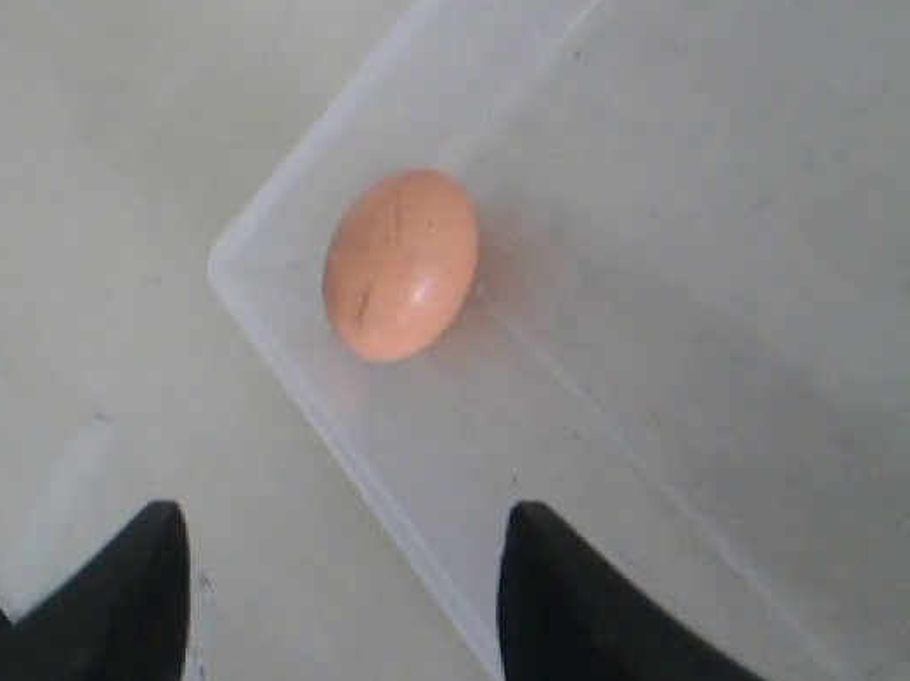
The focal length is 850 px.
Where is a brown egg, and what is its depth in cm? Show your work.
Location: (399, 267)
Opposite edges: (377, 360), (425, 169)
Apparent size = √((425 - 377)² + (360 - 169)²) = 197 px
Real size ≈ 5.5 cm
Depth = focal length × real size / apparent size = 850 × 5.5 / 197 = 23.7 cm
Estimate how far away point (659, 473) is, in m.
0.232
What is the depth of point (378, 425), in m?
0.282
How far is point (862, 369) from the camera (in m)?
0.210
